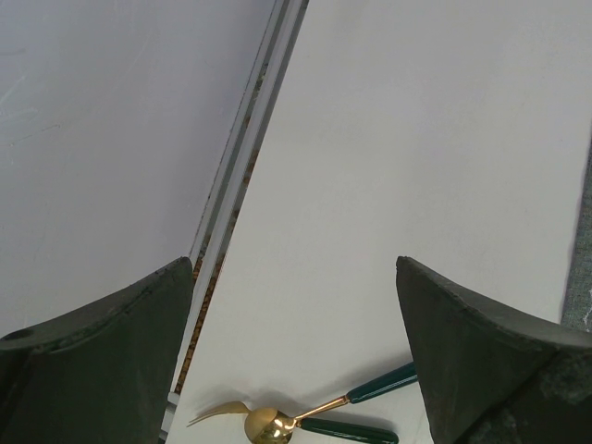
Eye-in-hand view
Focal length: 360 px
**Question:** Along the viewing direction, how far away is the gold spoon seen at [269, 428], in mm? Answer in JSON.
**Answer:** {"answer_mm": 325}

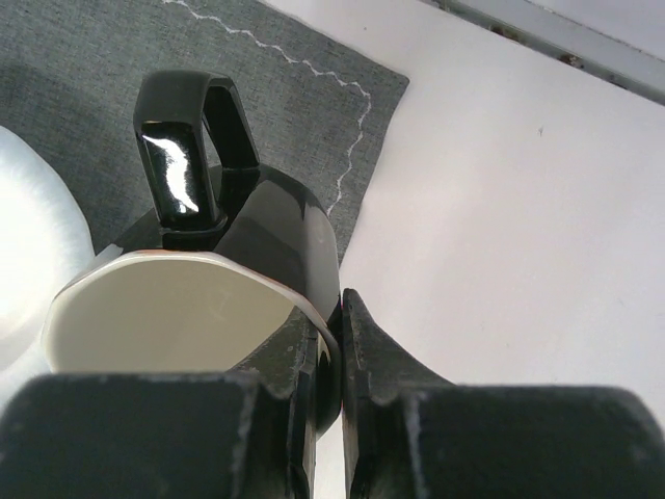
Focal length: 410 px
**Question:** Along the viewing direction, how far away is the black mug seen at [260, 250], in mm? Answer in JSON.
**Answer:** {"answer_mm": 111}

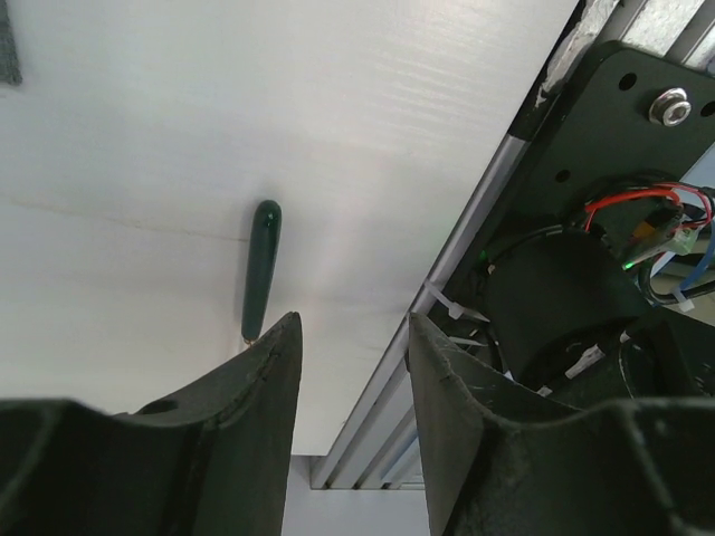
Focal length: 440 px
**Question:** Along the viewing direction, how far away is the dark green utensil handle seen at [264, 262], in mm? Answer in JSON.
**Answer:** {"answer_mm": 197}

